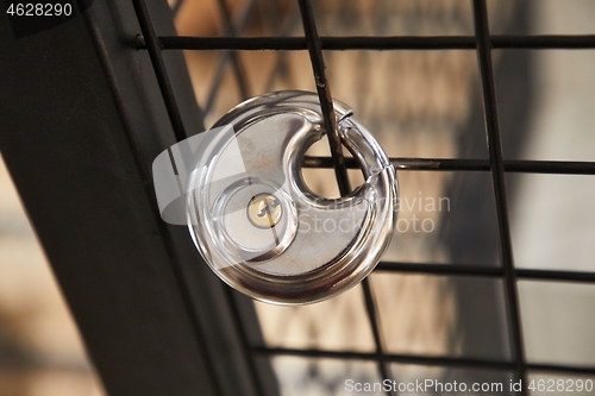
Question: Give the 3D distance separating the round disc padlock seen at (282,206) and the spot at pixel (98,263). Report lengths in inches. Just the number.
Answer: 3.6

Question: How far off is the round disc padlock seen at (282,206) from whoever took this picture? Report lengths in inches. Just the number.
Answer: 14.5

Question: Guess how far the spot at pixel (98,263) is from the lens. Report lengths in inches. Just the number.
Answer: 16.6

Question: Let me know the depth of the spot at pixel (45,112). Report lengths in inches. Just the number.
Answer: 15.1

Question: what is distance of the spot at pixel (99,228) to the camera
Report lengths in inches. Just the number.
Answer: 16.2

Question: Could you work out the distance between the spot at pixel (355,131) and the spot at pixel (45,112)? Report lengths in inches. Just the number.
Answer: 4.2

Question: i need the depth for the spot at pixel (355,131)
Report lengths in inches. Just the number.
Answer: 14.5

